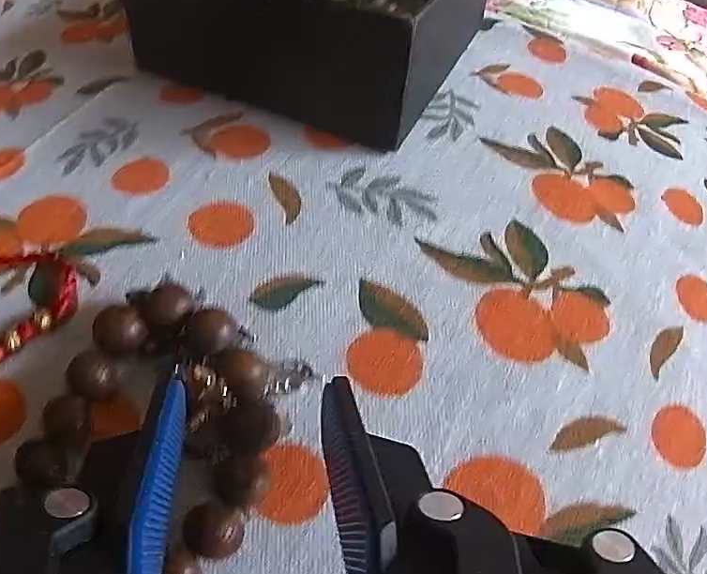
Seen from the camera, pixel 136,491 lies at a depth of 7.8 centimeters.
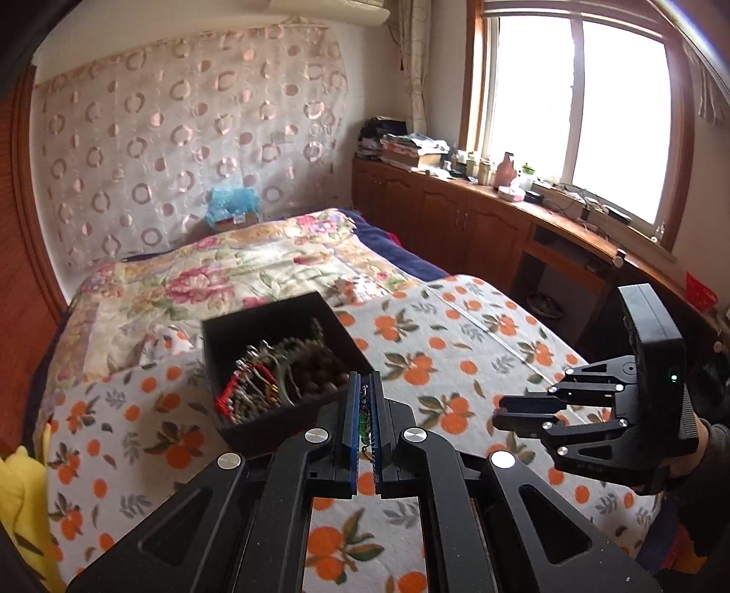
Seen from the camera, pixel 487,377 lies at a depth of 28.6 centimeters.
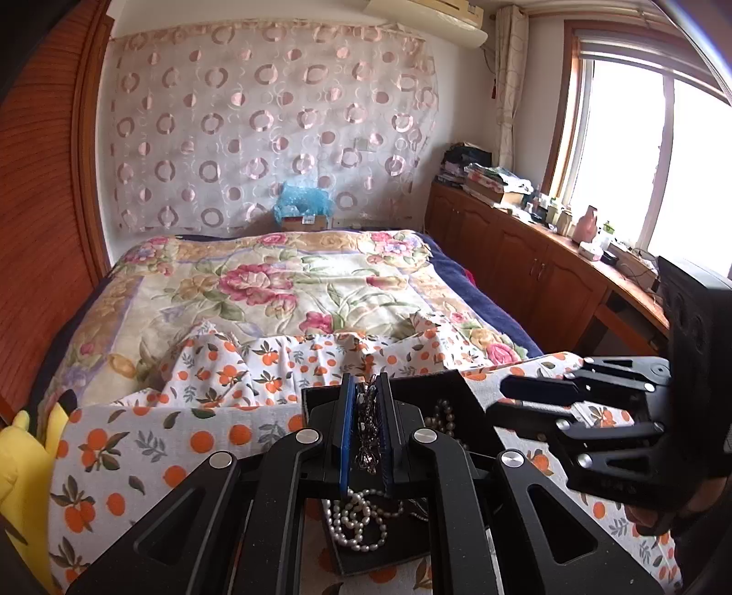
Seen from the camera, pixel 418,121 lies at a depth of 164.9 centimeters.
